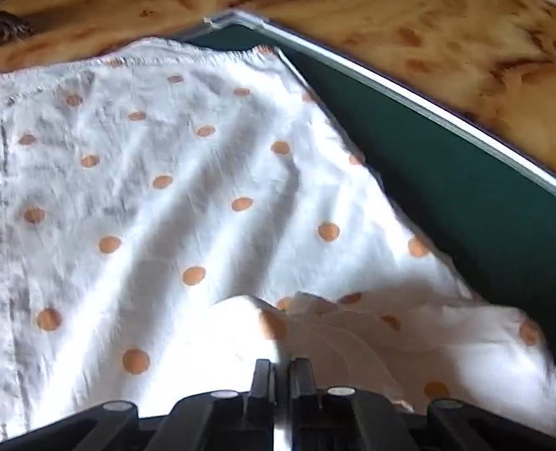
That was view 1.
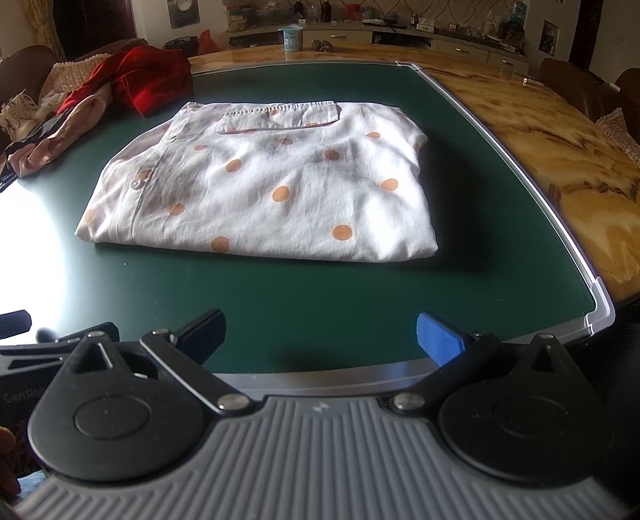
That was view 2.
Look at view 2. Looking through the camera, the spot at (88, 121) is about 38 centimeters away.
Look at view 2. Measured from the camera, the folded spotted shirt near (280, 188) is 22 centimeters away.
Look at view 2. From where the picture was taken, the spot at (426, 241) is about 18 centimeters away.
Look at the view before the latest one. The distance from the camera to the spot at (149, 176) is 30 centimeters.
